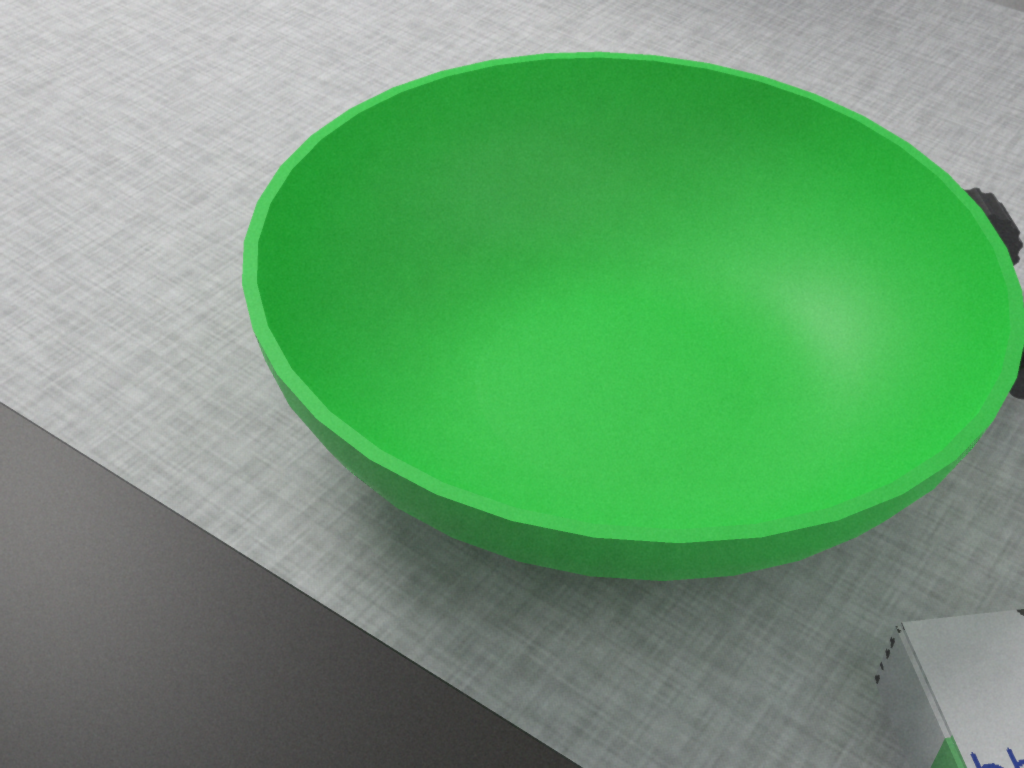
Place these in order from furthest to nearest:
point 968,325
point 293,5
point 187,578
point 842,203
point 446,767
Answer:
point 293,5 → point 842,203 → point 968,325 → point 187,578 → point 446,767

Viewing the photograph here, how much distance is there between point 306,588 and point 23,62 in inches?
9.06

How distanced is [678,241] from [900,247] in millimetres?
57

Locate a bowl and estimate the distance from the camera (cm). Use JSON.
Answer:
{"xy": [631, 312], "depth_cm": 32.3}

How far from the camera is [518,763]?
19.0 centimetres

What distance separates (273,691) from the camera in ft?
0.646

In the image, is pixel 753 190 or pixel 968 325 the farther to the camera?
pixel 753 190

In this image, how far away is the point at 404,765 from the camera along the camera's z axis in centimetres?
18.9

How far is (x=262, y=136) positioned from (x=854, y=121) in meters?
0.169

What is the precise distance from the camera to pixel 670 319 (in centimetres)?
32.1

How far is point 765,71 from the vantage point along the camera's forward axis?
1.374 ft

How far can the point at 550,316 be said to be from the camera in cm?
32.0

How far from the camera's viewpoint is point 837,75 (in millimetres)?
419

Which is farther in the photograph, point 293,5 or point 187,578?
point 293,5

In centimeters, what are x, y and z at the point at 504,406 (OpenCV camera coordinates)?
(-0.2, 0.5, 29.7)

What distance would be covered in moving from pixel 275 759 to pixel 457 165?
0.182 metres

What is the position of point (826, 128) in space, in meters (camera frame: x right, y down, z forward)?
(0.078, -0.063, 0.322)

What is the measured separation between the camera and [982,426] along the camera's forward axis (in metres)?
0.240
